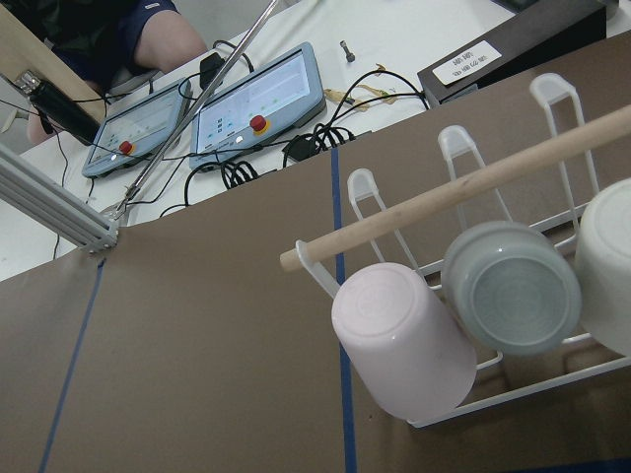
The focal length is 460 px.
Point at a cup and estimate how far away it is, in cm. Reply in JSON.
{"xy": [410, 354], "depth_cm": 24.2}
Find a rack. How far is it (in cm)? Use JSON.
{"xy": [550, 89], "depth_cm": 28.3}
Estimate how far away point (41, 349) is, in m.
0.663
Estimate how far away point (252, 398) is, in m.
0.449
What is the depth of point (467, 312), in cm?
23.1
